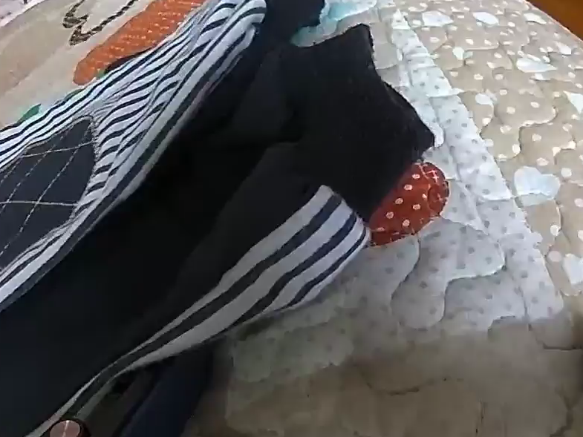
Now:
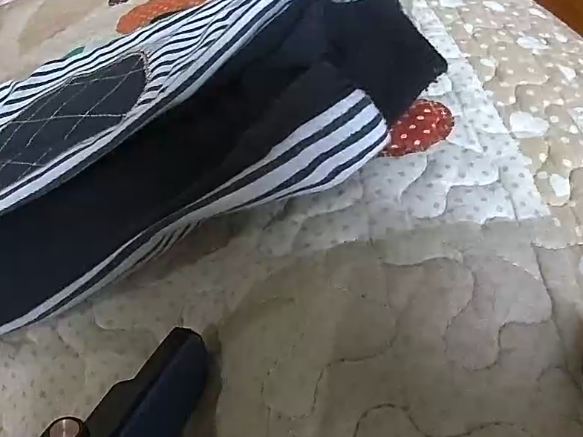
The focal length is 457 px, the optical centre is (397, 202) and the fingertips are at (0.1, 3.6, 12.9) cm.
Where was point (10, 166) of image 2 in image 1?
out of view
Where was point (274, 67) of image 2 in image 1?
[229, 142]
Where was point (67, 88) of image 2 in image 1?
[23, 161]
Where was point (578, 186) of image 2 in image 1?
out of view
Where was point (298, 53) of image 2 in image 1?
[254, 124]
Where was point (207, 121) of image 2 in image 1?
[159, 212]
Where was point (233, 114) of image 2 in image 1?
[186, 206]
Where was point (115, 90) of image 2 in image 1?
[66, 169]
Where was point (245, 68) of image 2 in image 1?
[197, 144]
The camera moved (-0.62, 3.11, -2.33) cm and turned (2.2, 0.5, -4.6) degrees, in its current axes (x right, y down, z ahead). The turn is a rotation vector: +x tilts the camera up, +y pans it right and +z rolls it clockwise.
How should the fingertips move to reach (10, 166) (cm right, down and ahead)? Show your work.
Match in image 1: out of view, so can't triangulate
Depth by eye ≈ 14.3 cm
Right of the camera ≈ -16.6 cm
Down from the camera ≈ -1.5 cm
Offset = (right, down, depth) - fingertips = (-16.6, -1.5, 14.3) - (0.1, 3.6, 12.9) = (-16.7, -5.1, 1.4) cm
Would the fingertips close on that exact spot? no
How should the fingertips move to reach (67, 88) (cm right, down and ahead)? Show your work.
Match in image 1: (23, 161)
Lens distortion: too large to triangulate
Depth by eye ≈ 18.1 cm
Right of the camera ≈ -16.6 cm
Down from the camera ≈ -5.7 cm
Offset = (right, down, depth) - fingertips = (-16.6, -5.7, 18.1) - (0.1, 3.6, 12.9) = (-16.7, -9.3, 5.2) cm
Would the fingertips close on that exact spot? no
